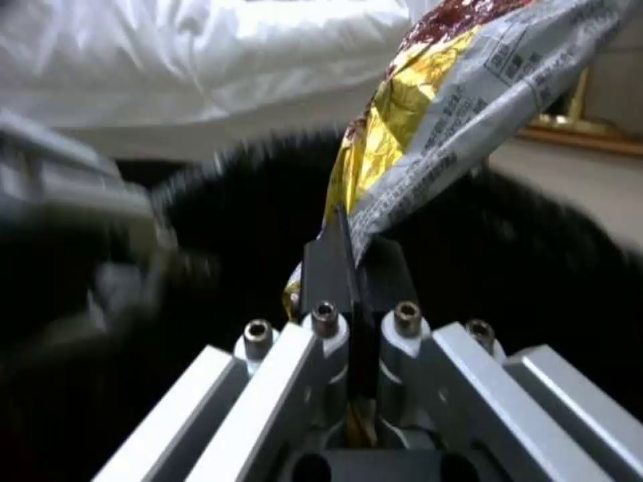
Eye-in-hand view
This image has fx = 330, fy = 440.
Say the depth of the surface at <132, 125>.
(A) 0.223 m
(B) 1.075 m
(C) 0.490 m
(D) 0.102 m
C
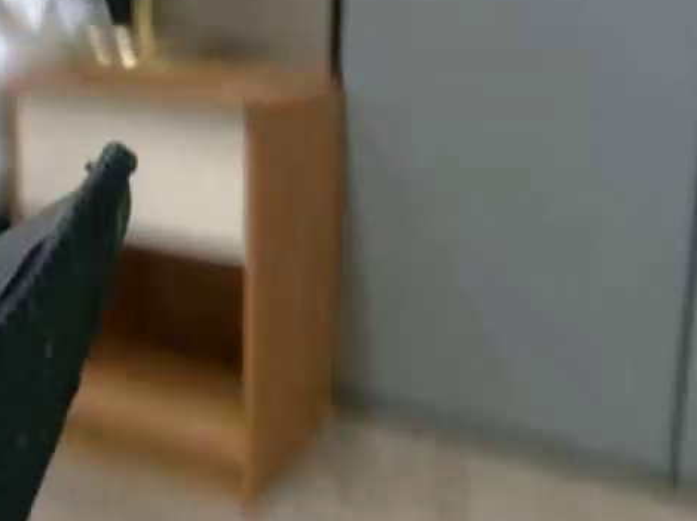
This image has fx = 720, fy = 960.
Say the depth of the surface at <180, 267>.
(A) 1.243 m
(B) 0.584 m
A
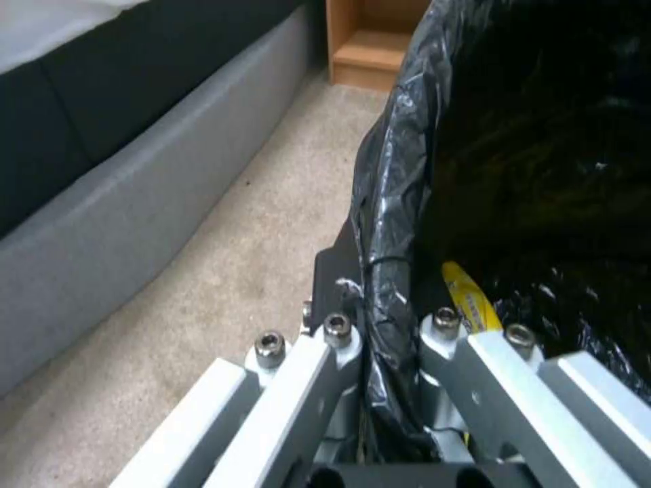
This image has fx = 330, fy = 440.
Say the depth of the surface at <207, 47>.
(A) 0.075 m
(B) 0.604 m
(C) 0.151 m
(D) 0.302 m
B
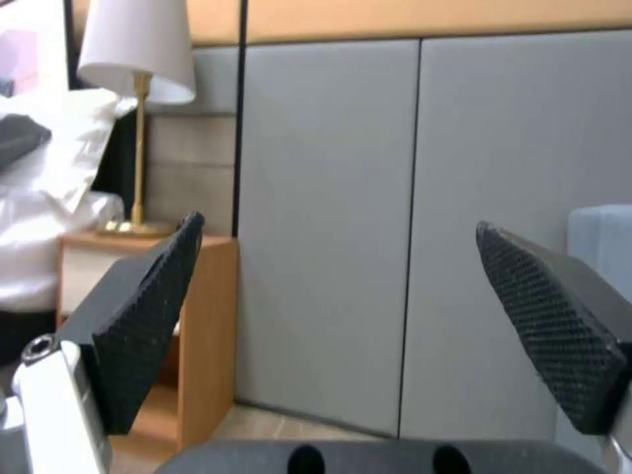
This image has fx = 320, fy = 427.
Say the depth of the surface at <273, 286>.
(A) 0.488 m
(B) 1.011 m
B
